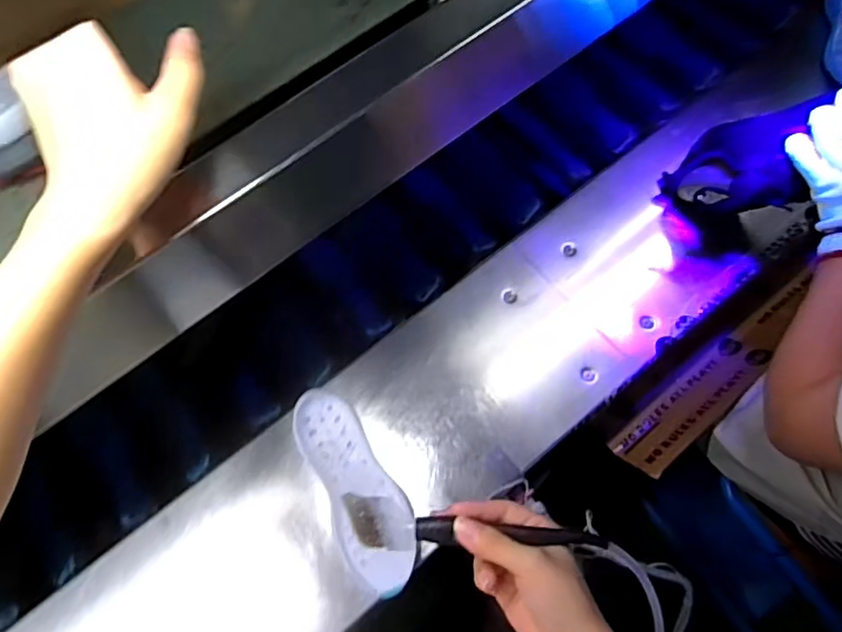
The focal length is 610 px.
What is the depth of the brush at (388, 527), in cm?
41.0
